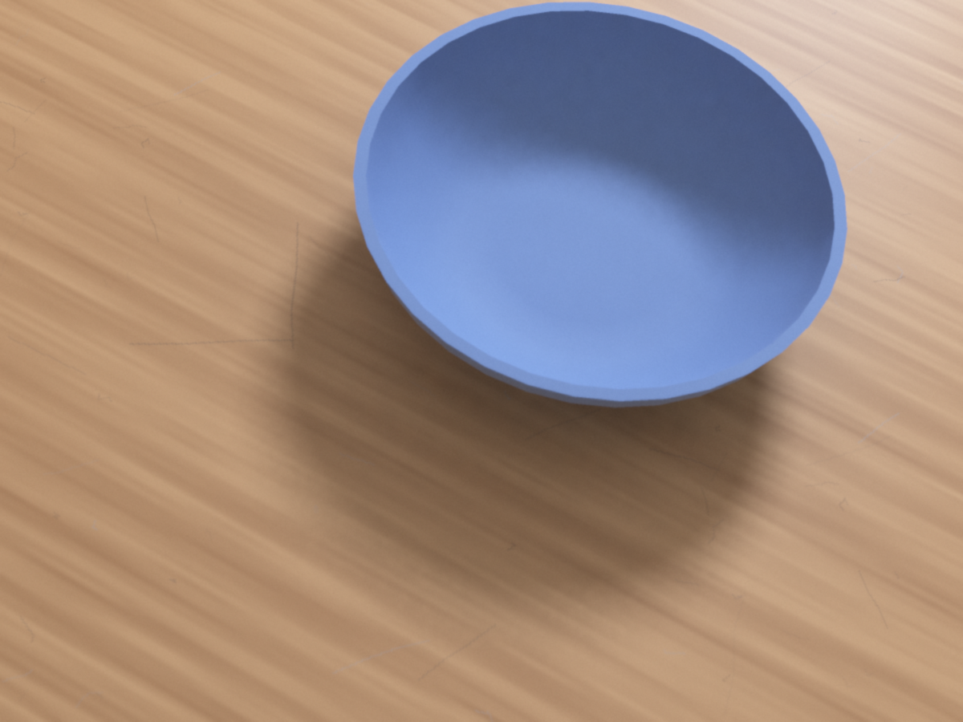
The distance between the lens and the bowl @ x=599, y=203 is 406 millimetres.
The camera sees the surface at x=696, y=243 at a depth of 402 millimetres.
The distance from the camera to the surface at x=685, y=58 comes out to 410 millimetres.
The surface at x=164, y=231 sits 394 millimetres from the camera.
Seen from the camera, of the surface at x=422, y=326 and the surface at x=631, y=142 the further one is the surface at x=631, y=142.
